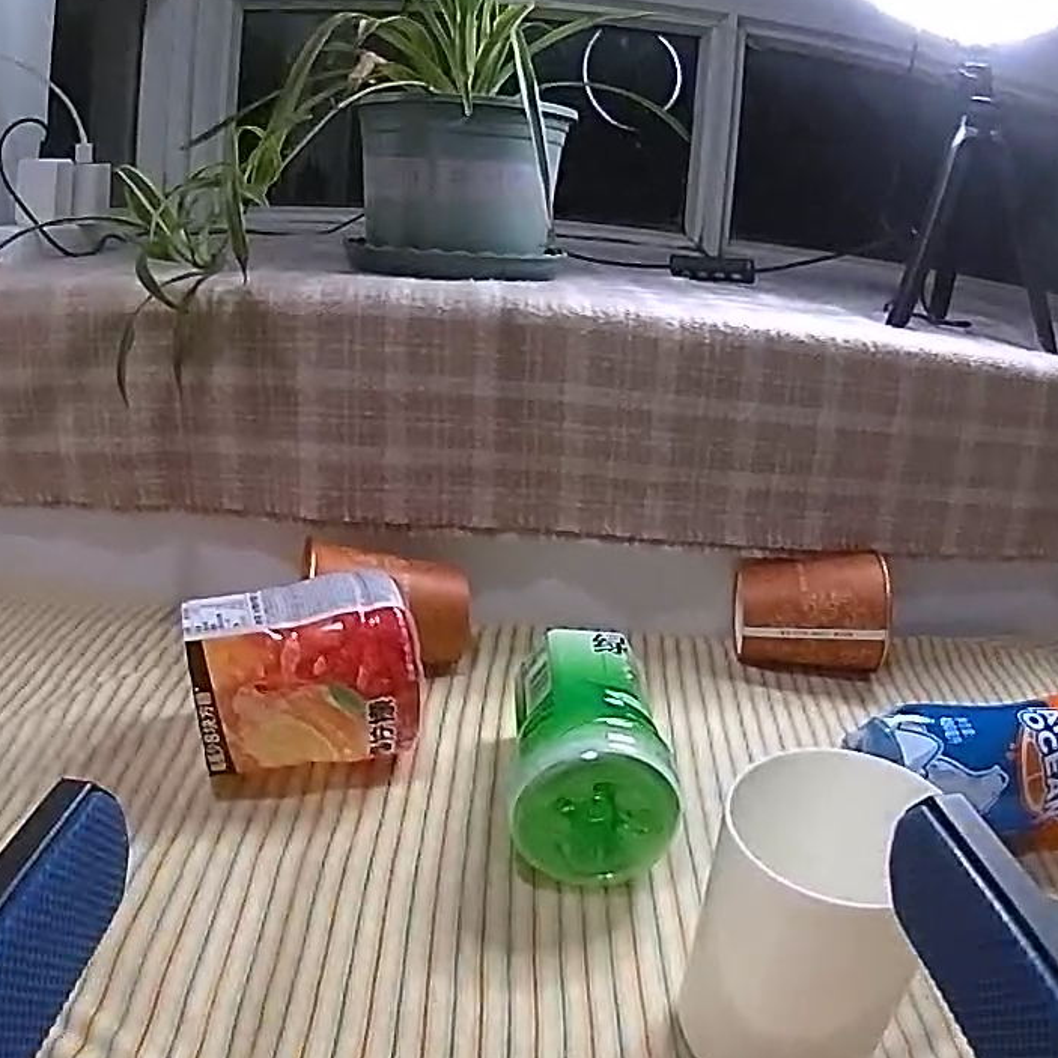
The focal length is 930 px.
Moving the plain white cup over to the green bottle requires a horizontal shift in the frame to the left.
Relative to the green bottle, the plain white cup in camera depth is closer.
